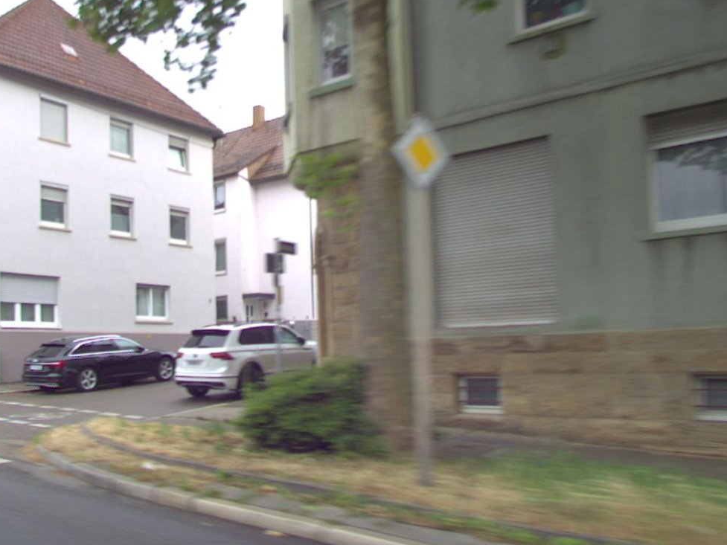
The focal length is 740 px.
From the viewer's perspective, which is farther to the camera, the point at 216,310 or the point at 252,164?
the point at 252,164

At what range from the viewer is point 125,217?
27.8 meters

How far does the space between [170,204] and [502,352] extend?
62.0 feet

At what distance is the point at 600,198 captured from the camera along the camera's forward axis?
1092 cm

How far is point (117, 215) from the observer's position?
2804 centimetres

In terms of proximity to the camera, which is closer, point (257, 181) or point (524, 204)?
point (524, 204)

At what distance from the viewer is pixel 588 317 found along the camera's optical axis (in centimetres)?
1086

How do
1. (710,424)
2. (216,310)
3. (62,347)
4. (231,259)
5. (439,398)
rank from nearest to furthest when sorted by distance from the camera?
(439,398)
(710,424)
(62,347)
(216,310)
(231,259)

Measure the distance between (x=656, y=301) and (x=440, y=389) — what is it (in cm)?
577

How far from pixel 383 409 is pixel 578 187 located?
583cm

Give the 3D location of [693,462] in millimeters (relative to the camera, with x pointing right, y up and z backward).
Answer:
(3981, -2274, -9691)

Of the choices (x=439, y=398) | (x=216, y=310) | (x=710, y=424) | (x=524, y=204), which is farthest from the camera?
(x=216, y=310)

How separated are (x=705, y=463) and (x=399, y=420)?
5.07 metres

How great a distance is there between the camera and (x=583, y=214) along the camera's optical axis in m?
11.0

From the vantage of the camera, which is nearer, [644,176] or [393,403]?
[393,403]

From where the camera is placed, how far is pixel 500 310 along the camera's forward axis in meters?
11.7

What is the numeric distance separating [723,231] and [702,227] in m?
0.23

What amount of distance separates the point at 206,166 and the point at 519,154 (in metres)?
19.7

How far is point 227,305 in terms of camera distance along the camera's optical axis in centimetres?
3530

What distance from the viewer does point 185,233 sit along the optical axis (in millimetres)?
29151

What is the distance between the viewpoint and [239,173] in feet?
117

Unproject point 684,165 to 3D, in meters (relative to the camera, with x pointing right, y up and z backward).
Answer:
(4.28, 1.39, -10.89)

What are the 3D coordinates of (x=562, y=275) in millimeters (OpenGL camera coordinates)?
(2786, -54, -11144)
